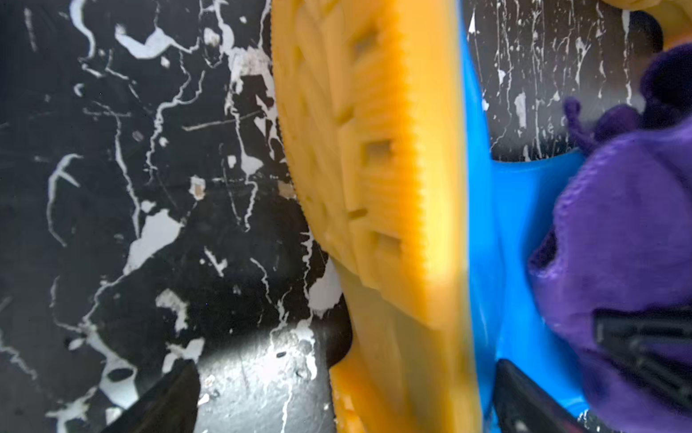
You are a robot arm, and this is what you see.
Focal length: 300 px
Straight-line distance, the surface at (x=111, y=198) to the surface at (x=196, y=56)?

The distance of the surface at (x=111, y=198) from the surface at (x=196, y=56) is about 5.5 cm.

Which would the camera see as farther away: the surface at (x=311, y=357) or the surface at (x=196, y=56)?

Comparing the surface at (x=311, y=357) with the surface at (x=196, y=56), the object at greater depth is the surface at (x=311, y=357).

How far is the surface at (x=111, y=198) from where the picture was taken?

The camera's distance to the surface at (x=111, y=198) comes out to 10.0 cm.

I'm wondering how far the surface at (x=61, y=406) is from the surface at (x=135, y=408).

From the surface at (x=135, y=408) to the surface at (x=61, y=406) it is 5.1 cm.

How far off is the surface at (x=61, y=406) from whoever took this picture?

Along the camera's viewing axis, the surface at (x=61, y=406) is 9.9 cm out.

